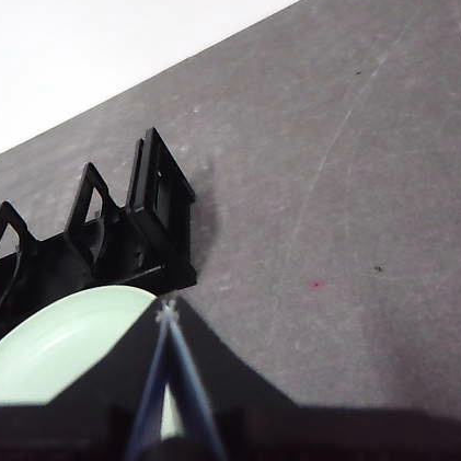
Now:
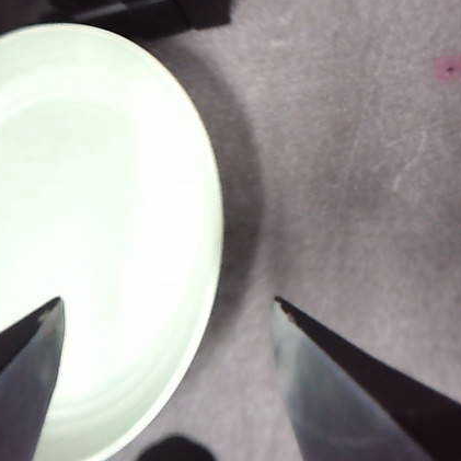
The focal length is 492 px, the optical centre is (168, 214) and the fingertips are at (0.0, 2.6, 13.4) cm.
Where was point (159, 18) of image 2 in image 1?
[154, 280]
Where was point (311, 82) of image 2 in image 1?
[243, 303]
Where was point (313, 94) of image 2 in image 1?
[245, 309]
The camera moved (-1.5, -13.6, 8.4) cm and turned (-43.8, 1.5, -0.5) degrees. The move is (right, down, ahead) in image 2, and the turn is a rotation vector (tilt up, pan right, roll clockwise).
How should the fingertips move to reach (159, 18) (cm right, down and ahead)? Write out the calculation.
Same point in image 1: (154, 280)
Lens distortion: small
With the camera's turn undone = (154, 280) rotated by (43.8, -1.5, 0.5) degrees = (137, -146)
Shift in y = -146 − 18 = -164 px
Pixels from centre = -146 − 214 = -360 px
Depth = (focal length × move down − pixels from centre × move ahead) ÷ shift = (492 × (-13.6) − (-360) × 8.4) ÷ (-164) = (-6691.2 − (-3024)) ÷ (-164) = -3667.2 ÷ (-164) = 22.4 cm
Right of the camera = (x − centre x) × depth ÷ focal length = (159 − 168) × 22.4 ÷ 492 = -0.4 cm
Down from the camera = (y − centre y) × depth ÷ focal length = (18 − 214) × 22.4 ÷ 492 = -8.9 cm
From the fingertips = (right, down, depth) − fingertips = (-0.4, -8.9, 22.4) − (0.0, 2.6, 13.4) = (-0.4, -11.5, 9.0) cm
Would the fingertips close on that exact spot? no
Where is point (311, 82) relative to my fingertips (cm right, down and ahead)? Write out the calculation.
Same point in image 1: (243, 303)
Lens distortion: small
With the camera's turn undone = (243, 303) rotated by (43.8, -1.5, 0.5) degrees = (242, -111)
Shift in y = -111 − 82 = -193 px
Pixels from centre = -111 − 214 = -325 px
Depth = (focal length × move down − pixels from centre × move ahead) ÷ shift = (492 × (-13.6) − (-325) × 8.4) ÷ (-193) = (-6691.2 − (-2730)) ÷ (-193) = -3961.2 ÷ (-193) = 20.5 cm
Right of the camera = (x − centre x) × depth ÷ focal length = (311 − 168) × 20.5 ÷ 492 = 6.0 cm
Down from the camera = (y − centre y) × depth ÷ focal length = (82 − 214) × 20.5 ÷ 492 = -5.5 cm
From the fingertips = (right, down, depth) − fingertips = (6.0, -5.5, 20.5) − (0.0, 2.6, 13.4) = (6.0, -8.1, 7.1) cm
Would the fingertips close on that exact spot? no
